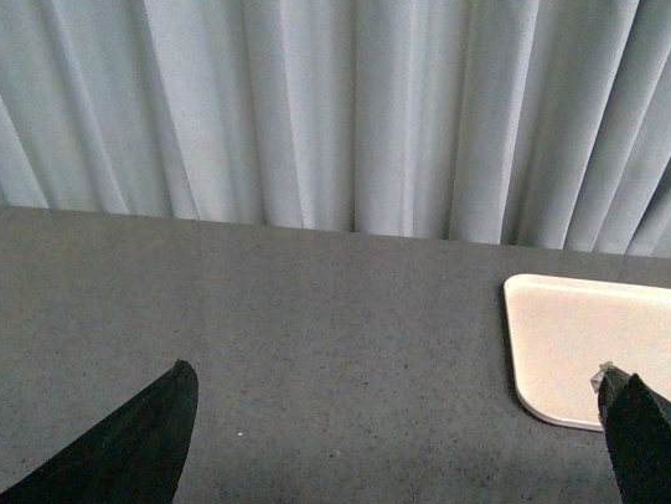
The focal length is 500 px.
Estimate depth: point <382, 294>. ~58.0 centimetres
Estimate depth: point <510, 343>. ~49.2 centimetres
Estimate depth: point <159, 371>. ~46.2 centimetres
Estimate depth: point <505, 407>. ~41.5 centimetres
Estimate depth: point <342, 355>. ~47.9 centimetres
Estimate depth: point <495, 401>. ~42.1 centimetres
